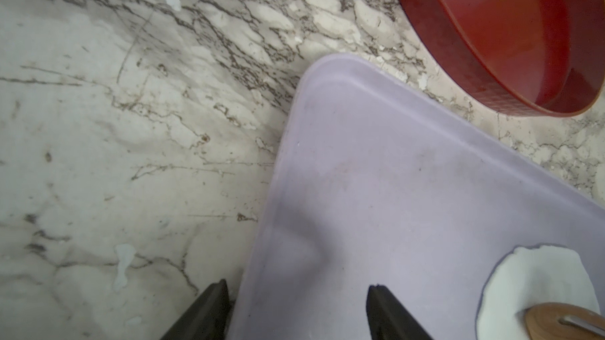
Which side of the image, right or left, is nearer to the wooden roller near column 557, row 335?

right

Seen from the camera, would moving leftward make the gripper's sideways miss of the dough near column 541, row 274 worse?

yes

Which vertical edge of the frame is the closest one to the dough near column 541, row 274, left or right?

right

